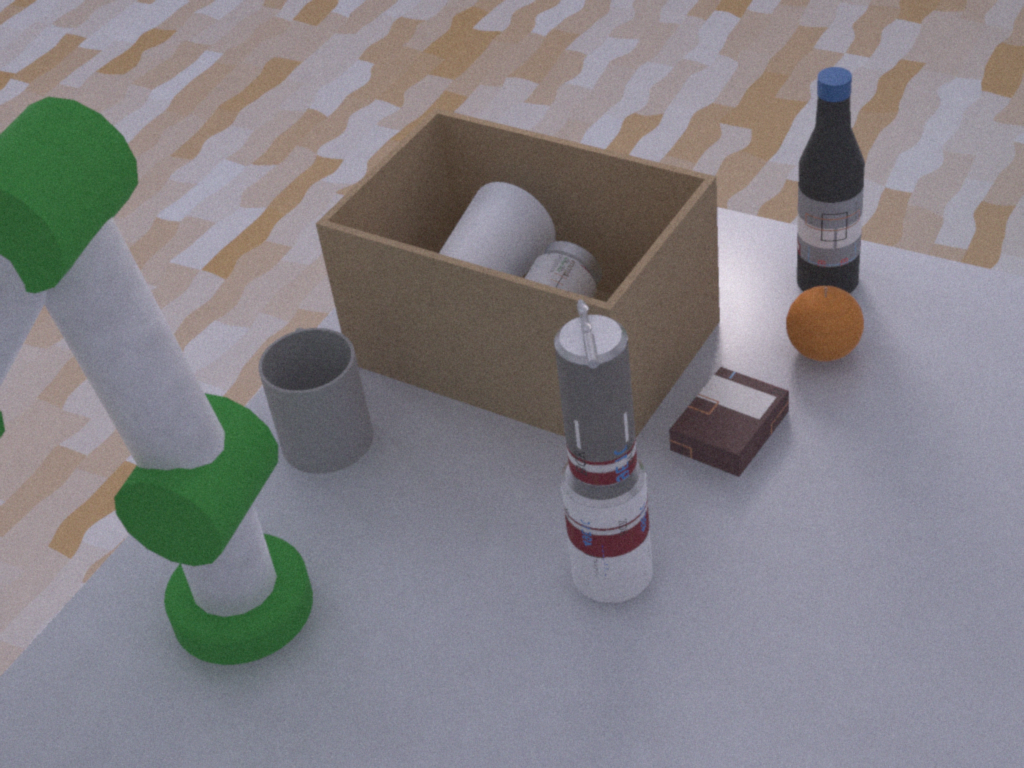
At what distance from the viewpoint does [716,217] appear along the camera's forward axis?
144.3 cm

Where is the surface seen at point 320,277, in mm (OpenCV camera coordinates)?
(-340, -189, 2828)

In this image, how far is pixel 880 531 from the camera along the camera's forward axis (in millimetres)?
1315

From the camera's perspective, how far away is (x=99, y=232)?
3.477 ft

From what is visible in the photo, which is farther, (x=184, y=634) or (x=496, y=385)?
(x=496, y=385)

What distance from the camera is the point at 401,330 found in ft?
4.80

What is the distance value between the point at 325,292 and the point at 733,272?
133.3 centimetres

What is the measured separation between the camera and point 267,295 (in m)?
2.81

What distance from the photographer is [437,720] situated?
1.22m

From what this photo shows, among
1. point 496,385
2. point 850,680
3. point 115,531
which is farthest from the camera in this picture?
point 115,531

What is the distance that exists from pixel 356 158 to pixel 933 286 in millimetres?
1747

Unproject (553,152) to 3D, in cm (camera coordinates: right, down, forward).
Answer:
(3.9, -21.7, 149.0)

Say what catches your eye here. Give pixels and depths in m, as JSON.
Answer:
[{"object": "bottle", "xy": [830, 191], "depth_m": 1.450}, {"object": "cup", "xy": [502, 230], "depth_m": 1.468}]

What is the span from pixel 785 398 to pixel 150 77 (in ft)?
7.66

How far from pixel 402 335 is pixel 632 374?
22.7 cm

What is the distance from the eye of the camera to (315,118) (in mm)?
3214

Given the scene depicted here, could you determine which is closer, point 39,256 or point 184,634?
point 39,256

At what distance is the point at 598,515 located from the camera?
121.4cm
